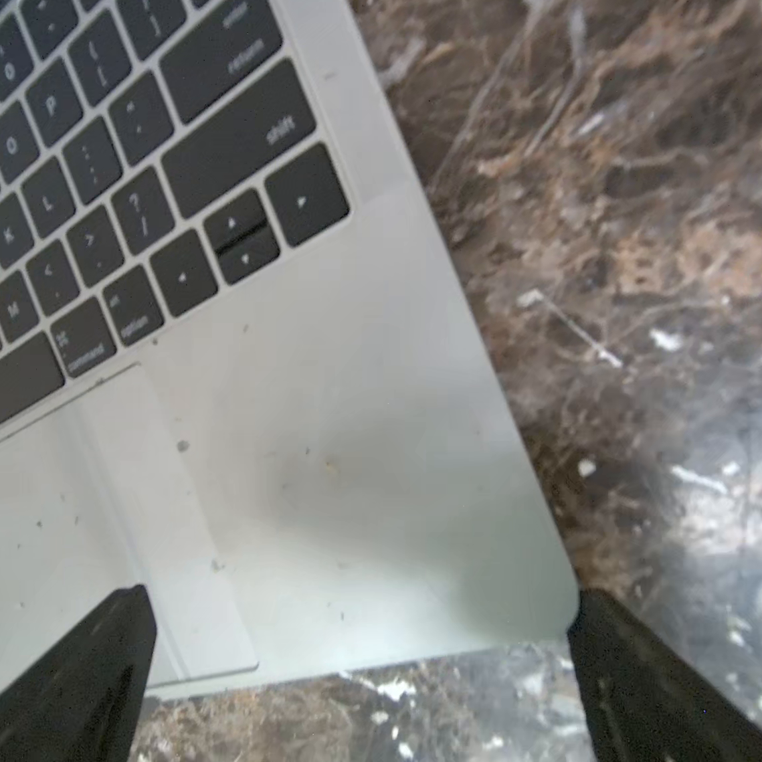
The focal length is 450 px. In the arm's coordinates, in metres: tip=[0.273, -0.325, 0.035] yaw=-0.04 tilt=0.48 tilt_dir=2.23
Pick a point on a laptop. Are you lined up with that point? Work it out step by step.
Laptop: at (101, 342)
Where the gripper would land: (374, 578)
Error right in the image ≈ -0.079 m
Error up in the image ≈ 0.052 m
Image right, in the arm's axes = (cos(yaw), sin(yaw)) = (cos(-0.04), sin(-0.04)) = (0.999, -0.040)
Image up, in the arm's axes = (-sin(yaw), cos(yaw)) = (0.040, 0.999)
Move = error right × image right + error up × image up = -0.079 × (0.999, -0.040) + 0.052 × (0.040, 0.999) = (-0.077, 0.055) m
New position = tip + move = (0.273, -0.325) + (-0.077, 0.055) = (0.196, -0.270) m
Length of the move = √((-0.077)² + 0.055²) = 0.095 m
Lined up (within 0.02 m)? 0.095 ≥ 0.02, so no
